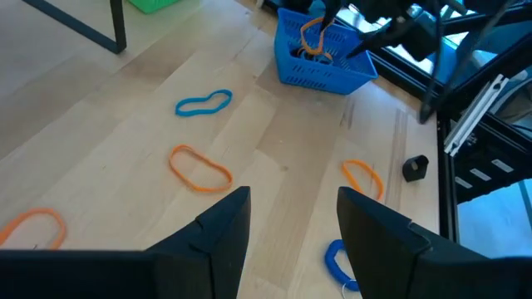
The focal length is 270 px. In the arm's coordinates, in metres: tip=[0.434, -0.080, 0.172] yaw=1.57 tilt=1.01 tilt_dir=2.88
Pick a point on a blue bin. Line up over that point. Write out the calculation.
Blue bin: pixel (337, 78)
Going straight down, the gripper lands at: (207, 276)
Offset right in the image ~ 0.148 m
Offset up in the image ~ 0.274 m
Image right, in the arm's axes = (cos(yaw), sin(yaw)) = (cos(1.57), sin(1.57)) = (0.001, 1.000)
Image up, in the arm's axes = (-sin(yaw), cos(yaw)) = (-1.000, 0.001)
Move = offset right * image right + offset up * image up = 0.148 * (0.001, 1.000) + 0.274 * (-1.000, 0.001) = (-0.274, 0.148) m
Goal = tip + move = (0.434, -0.080) + (-0.274, 0.148) = (0.160, 0.068) m
Length of the move = sqrt((-0.274)**2 + 0.148**2) = 0.311 m
Lined up before moving (within 0.02 m)? 0.311 >= 0.02, so no
